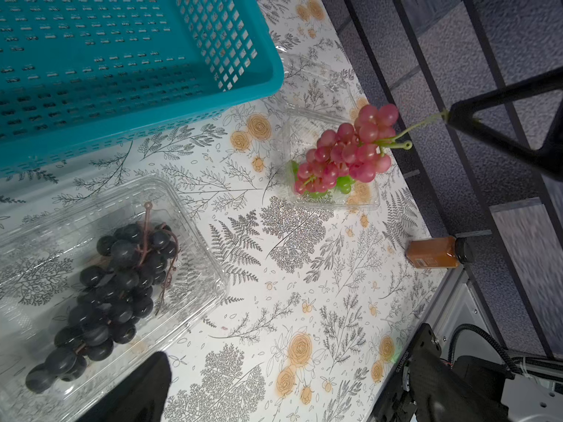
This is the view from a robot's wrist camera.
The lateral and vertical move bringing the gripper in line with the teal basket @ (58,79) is 230 mm left and 94 mm up.
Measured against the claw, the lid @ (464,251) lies right.
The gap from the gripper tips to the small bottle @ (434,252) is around 449 mm.
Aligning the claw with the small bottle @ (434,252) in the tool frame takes 270 mm right and 167 mm down.
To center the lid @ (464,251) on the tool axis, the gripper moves 299 mm right and 146 mm down.
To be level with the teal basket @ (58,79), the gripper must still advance 222 mm.
